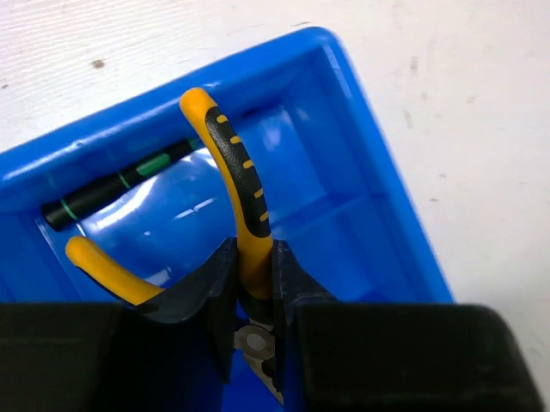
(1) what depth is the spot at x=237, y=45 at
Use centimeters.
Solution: 23.6
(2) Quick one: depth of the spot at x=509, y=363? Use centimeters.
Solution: 3.2
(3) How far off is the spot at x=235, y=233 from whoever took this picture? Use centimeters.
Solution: 23.6
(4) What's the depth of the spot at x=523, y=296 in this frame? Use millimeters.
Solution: 302
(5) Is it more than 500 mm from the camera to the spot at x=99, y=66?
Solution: no
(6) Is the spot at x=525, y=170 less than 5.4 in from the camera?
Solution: no
